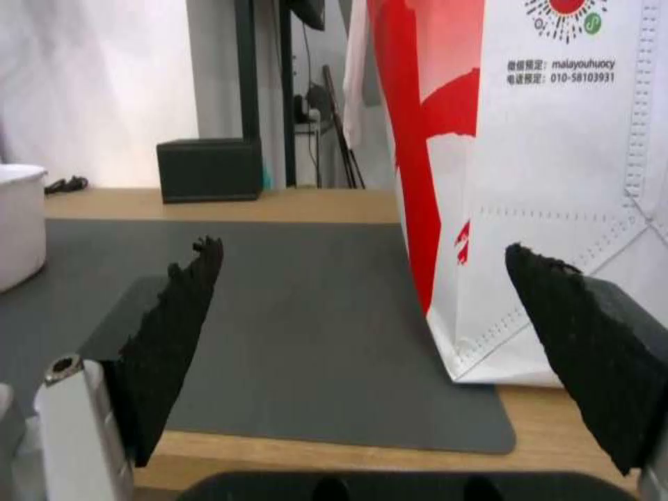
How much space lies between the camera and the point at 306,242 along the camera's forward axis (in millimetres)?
543

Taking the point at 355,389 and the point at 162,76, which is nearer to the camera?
the point at 355,389

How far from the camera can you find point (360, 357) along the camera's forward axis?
31.0cm

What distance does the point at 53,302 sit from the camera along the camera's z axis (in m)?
0.376

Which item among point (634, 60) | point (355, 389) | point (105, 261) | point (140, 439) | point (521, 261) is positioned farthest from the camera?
point (105, 261)

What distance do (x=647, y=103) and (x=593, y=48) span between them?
0.121ft

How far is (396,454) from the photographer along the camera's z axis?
225 millimetres

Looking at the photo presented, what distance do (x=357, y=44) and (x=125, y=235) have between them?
17.99 inches

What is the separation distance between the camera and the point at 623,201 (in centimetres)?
19.5

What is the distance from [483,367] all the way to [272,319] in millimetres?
209

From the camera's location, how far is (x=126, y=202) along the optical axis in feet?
2.381

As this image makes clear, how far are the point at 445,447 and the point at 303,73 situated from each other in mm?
2545

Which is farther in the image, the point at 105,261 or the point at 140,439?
the point at 105,261

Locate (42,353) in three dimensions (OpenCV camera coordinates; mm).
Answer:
(-266, 69, 307)

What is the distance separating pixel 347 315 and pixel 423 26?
0.223 metres

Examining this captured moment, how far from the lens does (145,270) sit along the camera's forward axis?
17.48 inches

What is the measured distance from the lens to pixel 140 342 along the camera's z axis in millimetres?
80

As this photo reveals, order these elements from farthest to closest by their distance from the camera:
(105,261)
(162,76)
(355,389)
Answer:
(162,76) > (105,261) > (355,389)

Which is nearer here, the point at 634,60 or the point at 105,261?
the point at 634,60

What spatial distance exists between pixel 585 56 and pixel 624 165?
52mm

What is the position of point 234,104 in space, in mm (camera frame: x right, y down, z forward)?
(-305, -339, 1029)

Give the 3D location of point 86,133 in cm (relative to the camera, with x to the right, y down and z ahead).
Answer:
(-64.1, -23.1, 86.7)

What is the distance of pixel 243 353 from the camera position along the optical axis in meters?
0.312
